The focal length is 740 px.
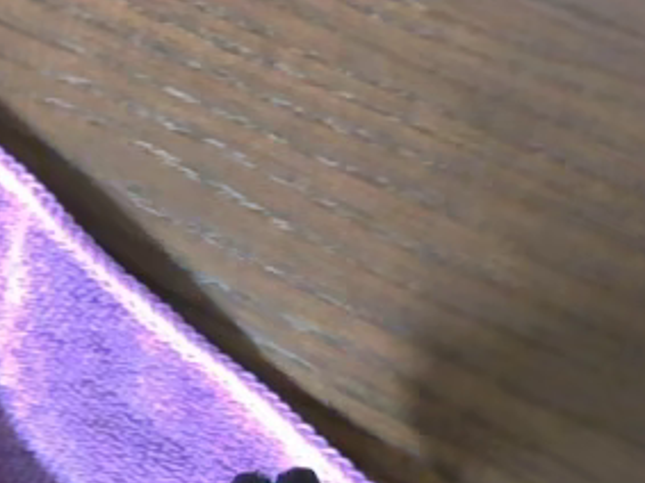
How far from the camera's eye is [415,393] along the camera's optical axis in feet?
0.449

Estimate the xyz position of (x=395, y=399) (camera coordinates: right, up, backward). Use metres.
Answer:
(0.013, -0.029, -0.137)

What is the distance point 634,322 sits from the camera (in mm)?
137

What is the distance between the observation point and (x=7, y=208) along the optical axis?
0.465 feet

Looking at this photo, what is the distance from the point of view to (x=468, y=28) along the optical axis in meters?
0.145

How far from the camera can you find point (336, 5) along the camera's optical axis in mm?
147

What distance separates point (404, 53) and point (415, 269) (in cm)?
4.2

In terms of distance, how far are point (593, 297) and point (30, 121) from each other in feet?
0.373

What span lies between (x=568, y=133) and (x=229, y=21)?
0.069m

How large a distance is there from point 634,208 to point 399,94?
0.157 feet

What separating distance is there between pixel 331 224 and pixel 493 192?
31 mm

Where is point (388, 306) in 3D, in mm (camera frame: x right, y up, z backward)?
(12, -12, -139)

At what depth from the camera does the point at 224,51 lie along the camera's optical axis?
0.146 metres

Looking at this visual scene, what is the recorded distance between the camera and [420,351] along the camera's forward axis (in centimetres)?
13.8

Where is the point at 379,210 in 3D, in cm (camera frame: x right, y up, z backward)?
(1.0, 0.6, -14.1)

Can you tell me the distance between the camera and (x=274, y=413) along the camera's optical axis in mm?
134

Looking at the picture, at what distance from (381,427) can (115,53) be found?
9.0 cm

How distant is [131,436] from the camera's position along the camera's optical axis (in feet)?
0.443
